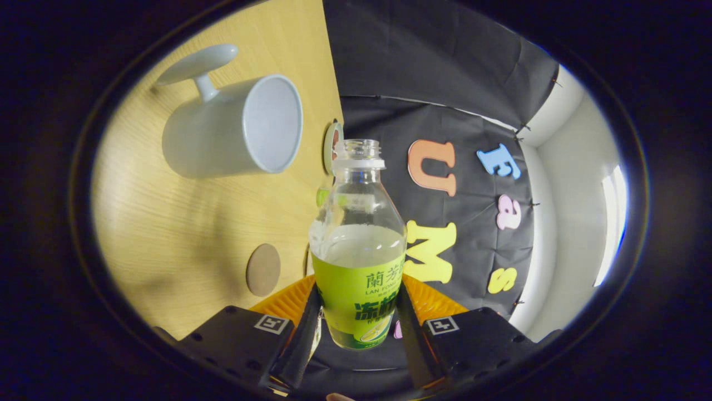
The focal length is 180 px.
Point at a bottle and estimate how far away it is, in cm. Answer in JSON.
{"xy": [359, 250], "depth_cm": 9.0}
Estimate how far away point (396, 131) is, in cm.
81.1
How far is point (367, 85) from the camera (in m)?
0.74
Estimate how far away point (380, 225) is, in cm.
9.5
